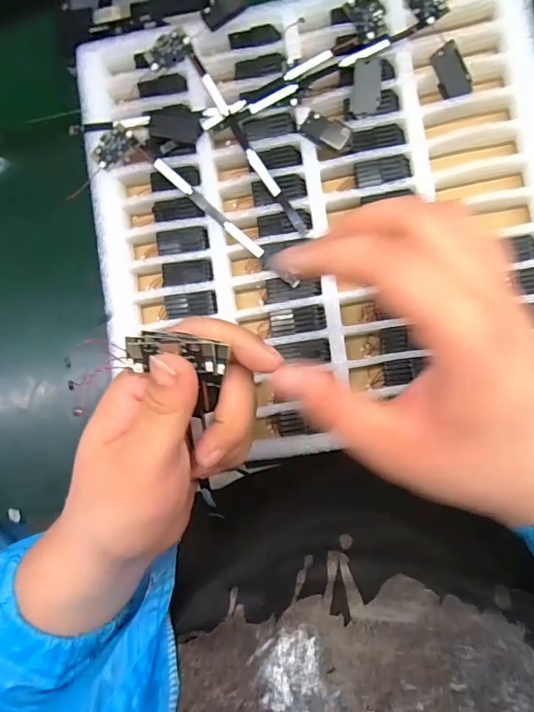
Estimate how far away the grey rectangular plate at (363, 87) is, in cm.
32.1
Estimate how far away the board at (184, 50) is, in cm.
33.1
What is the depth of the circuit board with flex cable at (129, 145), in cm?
33.6
